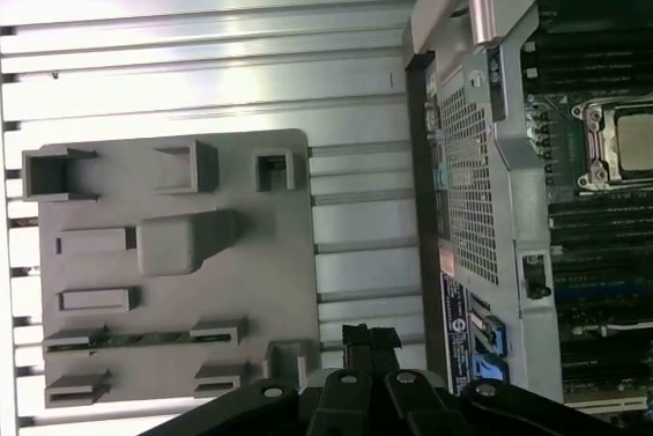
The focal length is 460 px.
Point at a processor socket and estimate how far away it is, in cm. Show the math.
Pixel: (638, 135)
Endpoints: (634, 97), (641, 187)
Span in the image = √((641 − 634)² + (187 − 97)²) = 90 px
Physical span ≈ 7.2 cm
Distance from the camera = focal length × physical span / span in the image = 460 × 7.2 / 90 = 36.8 cm
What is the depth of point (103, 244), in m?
0.35
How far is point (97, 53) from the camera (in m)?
0.38
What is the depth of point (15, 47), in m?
0.38
